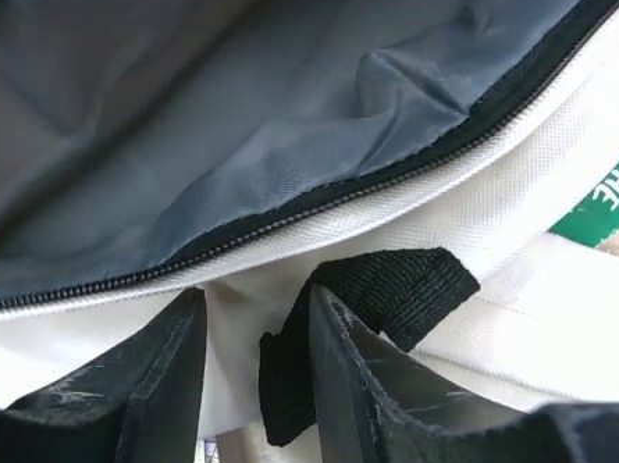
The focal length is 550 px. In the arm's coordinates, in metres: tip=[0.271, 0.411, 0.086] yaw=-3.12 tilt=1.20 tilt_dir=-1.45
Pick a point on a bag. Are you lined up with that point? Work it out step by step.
Bag: at (441, 59)
Where the gripper would land, going straight down: (255, 299)
Gap right in the picture ≈ 0.052 m
Gap up in the picture ≈ 0.046 m
Picture right, in the arm's axes = (cos(yaw), sin(yaw)) = (cos(-3.12), sin(-3.12)) = (-1.000, -0.022)
Picture up, in the arm's axes = (-sin(yaw), cos(yaw)) = (0.022, -1.000)
Move = gap right * picture right + gap up * picture up = 0.052 * (-1.000, -0.022) + 0.046 * (0.022, -1.000) = (-0.051, -0.047) m
New position = tip + move = (0.271, 0.411) + (-0.051, -0.047) = (0.220, 0.364) m
Length of the move = sqrt((-0.051)^2 + (-0.047)^2) = 0.069 m
Lined up (within 0.02 m)? 0.069 >= 0.02, so no
